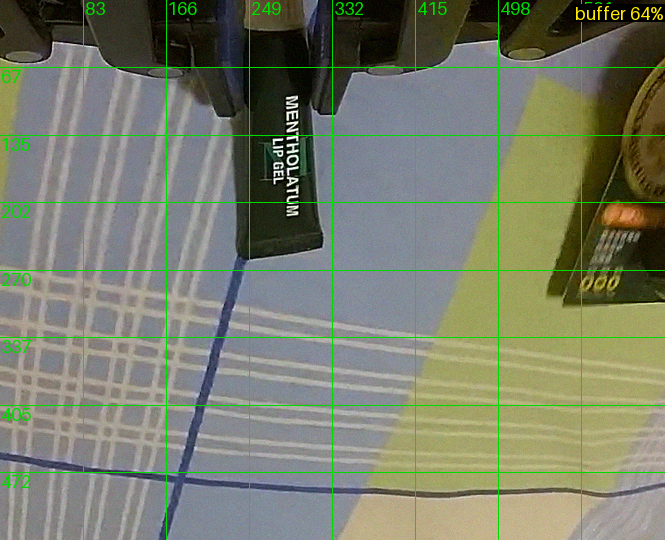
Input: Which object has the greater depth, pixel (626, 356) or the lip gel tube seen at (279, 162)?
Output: pixel (626, 356)
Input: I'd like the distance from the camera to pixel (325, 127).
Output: roughly 19.4cm
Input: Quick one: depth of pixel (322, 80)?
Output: roughly 12.0cm
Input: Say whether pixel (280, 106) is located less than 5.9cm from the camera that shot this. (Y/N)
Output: N
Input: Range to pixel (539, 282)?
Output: roughly 24.2cm
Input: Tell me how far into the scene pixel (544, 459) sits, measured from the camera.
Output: roughly 29.0cm
